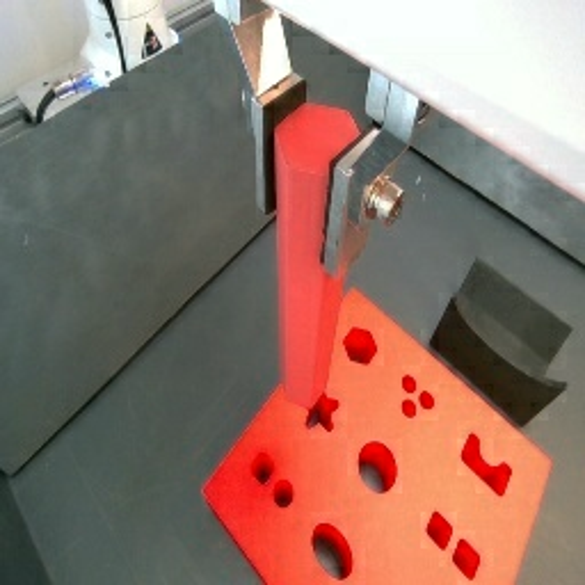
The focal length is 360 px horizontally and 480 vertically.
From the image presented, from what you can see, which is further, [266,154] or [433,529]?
[433,529]

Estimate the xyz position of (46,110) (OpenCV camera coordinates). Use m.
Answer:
(-0.371, -0.215, 0.551)

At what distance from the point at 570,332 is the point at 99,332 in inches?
20.86

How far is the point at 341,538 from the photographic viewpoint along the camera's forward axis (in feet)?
0.983

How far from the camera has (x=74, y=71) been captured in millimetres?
590

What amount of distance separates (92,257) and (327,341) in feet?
0.980

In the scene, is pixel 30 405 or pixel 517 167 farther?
pixel 517 167

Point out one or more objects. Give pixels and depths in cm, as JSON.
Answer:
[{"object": "wide red block", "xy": [458, 515], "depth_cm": 30.3}]

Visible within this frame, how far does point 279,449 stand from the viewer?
0.327 m

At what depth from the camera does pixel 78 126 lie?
367 millimetres

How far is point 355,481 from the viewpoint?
1.033ft

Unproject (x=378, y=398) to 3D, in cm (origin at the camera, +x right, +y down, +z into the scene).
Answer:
(9.1, 7.6, 35.1)

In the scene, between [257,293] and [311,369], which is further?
[257,293]

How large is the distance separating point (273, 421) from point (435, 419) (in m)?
0.155

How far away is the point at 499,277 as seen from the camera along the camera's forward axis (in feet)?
1.448

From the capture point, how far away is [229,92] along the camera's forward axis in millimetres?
470

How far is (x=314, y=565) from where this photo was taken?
0.285m

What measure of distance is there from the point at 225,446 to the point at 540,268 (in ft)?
1.507
